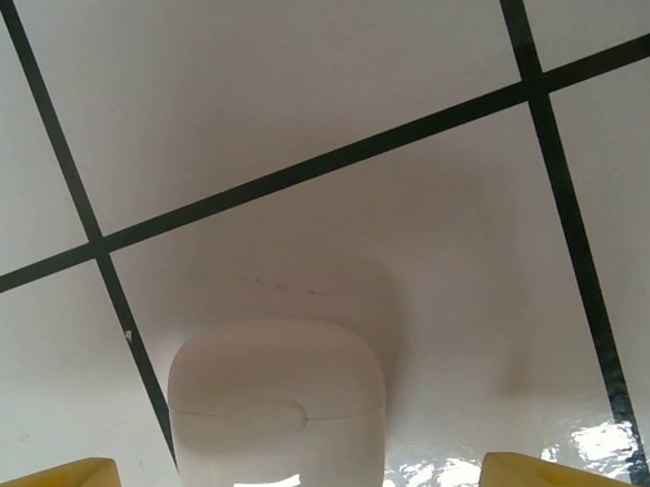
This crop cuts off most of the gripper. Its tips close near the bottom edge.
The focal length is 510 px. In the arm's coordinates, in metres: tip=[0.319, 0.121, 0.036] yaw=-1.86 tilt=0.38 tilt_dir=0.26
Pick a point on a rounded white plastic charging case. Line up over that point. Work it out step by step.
Rounded white plastic charging case: at (277, 401)
Where the gripper would land: (307, 458)
Error right in the image ≈ -0.006 m
Error up in the image ≈ 0.012 m
Image right, in the arm's axes = (cos(yaw), sin(yaw)) = (cos(-1.86), sin(-1.86)) = (-0.285, -0.958)
Image up, in the arm's axes = (-sin(yaw), cos(yaw)) = (0.958, -0.285)
Move = error right × image right + error up × image up = -0.006 × (-0.285, -0.958) + 0.012 × (0.958, -0.285) = (0.013, 0.002) m
New position = tip + move = (0.319, 0.121) + (0.013, 0.002) = (0.332, 0.123) m
Length of the move = √(0.013² + 0.002²) = 0.013 m
Lined up before the move (within 0.02 m)? 0.013 < 0.02, so yes
